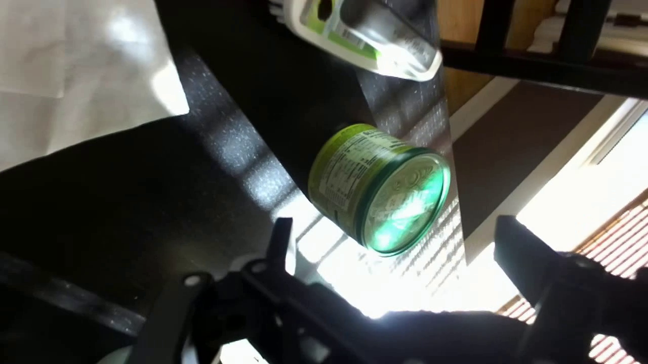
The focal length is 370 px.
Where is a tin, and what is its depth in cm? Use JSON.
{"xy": [349, 174], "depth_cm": 25.8}
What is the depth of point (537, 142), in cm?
143.7
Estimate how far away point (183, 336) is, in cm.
8.5
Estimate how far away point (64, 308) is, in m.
0.219
